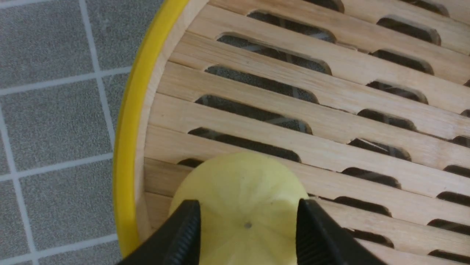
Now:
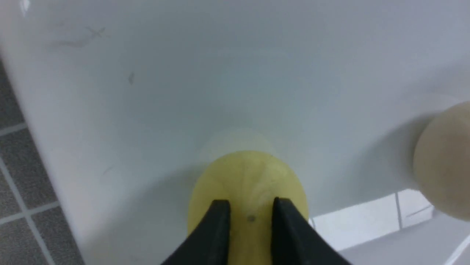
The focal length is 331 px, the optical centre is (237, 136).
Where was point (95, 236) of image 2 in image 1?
out of view
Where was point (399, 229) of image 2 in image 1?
out of view
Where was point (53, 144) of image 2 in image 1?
out of view
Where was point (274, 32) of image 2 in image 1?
out of view
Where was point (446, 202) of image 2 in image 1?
out of view
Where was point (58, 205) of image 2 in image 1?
out of view
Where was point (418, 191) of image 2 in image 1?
out of view
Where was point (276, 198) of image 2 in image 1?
on the gripper
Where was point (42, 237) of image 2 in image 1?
out of view
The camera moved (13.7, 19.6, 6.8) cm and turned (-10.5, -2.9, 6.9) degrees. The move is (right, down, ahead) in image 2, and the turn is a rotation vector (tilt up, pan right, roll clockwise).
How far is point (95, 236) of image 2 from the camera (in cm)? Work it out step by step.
Match in image 1: out of view, so can't triangulate
Estimated depth ≈ 14.9 cm
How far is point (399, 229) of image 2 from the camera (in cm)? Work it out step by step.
Match in image 1: out of view, so can't triangulate
Estimated depth ≈ 17.6 cm
